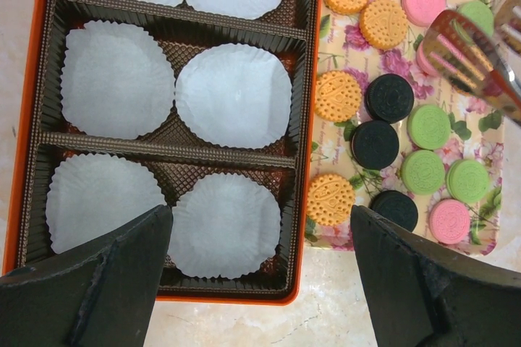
### To reach the paper cup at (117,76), what x, y, z offset in centimetres should be added to the fingertip position? Axes are the camera's: x right, y down, z forward.
(-12.2, -10.3, 11.7)

